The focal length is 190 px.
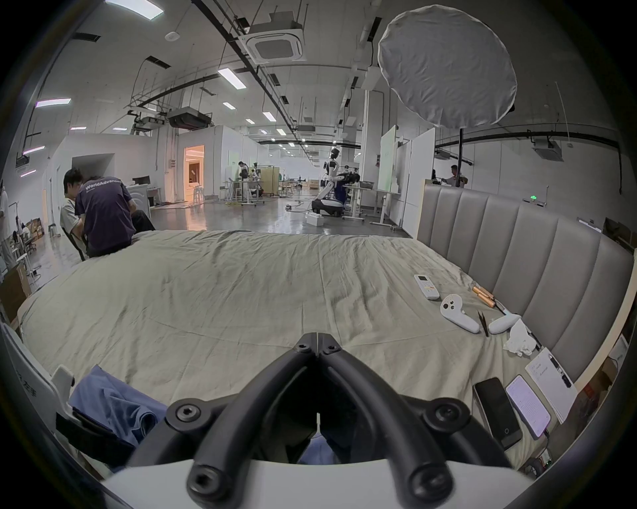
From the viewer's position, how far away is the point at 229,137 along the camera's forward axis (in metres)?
5.599

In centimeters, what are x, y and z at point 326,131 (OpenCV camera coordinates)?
(31.9, -477.7, 628.3)

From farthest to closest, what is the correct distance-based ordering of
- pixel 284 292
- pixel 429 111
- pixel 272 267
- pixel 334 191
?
pixel 334 191, pixel 429 111, pixel 272 267, pixel 284 292

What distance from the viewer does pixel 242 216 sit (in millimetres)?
3948

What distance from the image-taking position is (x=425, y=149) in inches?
88.30

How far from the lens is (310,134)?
6344 mm

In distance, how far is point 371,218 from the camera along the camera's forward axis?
167.29 inches

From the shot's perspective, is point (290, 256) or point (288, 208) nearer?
point (290, 256)

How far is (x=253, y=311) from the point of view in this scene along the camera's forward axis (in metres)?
0.412

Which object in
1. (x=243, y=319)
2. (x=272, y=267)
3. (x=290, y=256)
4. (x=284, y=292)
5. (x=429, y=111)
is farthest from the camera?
(x=429, y=111)

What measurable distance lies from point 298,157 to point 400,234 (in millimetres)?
5004

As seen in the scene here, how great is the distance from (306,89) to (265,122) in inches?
81.03

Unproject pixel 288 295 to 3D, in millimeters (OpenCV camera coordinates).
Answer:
(-78, 107, 481)

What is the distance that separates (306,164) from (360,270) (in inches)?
257.83

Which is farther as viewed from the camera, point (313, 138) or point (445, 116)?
point (313, 138)

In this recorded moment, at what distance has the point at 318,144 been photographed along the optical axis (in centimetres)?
609.9

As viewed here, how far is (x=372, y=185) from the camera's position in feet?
12.711

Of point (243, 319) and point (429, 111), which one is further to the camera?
point (429, 111)

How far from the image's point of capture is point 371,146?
4889 mm

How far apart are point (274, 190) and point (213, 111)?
161.01 inches

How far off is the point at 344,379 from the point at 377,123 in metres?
6.381

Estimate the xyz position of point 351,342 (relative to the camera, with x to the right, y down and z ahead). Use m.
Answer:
(0.066, 0.175, 0.348)

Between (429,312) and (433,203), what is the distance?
0.677 meters
